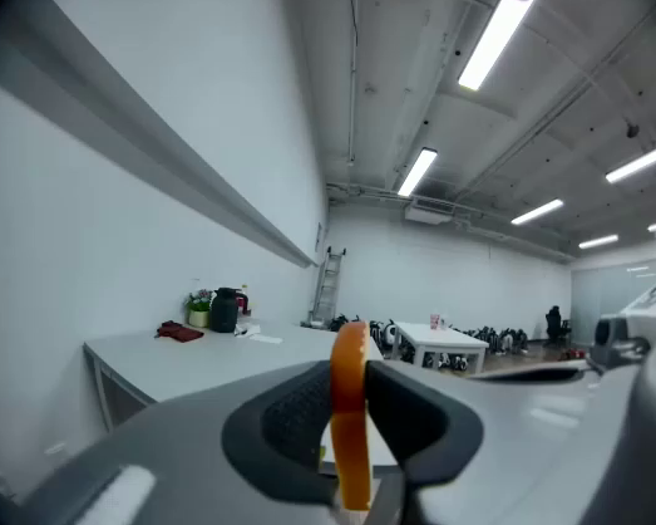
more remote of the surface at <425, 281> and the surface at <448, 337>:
The surface at <425, 281>
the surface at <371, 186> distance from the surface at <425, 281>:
2.17 m
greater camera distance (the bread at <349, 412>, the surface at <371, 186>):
The surface at <371, 186>
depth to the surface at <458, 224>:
3.52 m
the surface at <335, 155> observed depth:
2.58 m
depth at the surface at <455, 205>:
3.00 m
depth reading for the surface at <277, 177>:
1.35 m
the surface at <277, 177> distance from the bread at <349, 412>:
1.51 m
